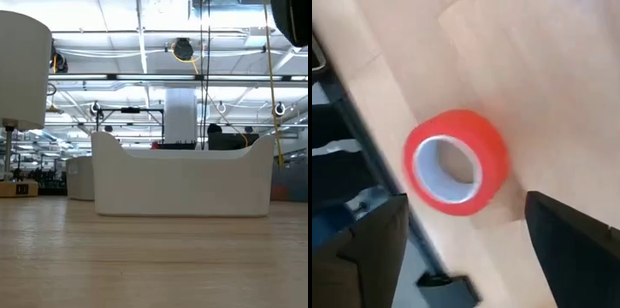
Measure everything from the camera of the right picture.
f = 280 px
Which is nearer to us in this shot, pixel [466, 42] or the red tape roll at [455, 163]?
Pixel [466, 42] is in front.
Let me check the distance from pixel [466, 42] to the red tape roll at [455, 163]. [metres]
Straight line: 0.075m.
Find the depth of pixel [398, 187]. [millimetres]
That's 216mm.
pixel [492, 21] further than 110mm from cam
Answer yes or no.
Yes.
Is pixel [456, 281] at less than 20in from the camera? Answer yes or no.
Yes.
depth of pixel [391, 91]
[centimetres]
Estimated at 18.8cm.
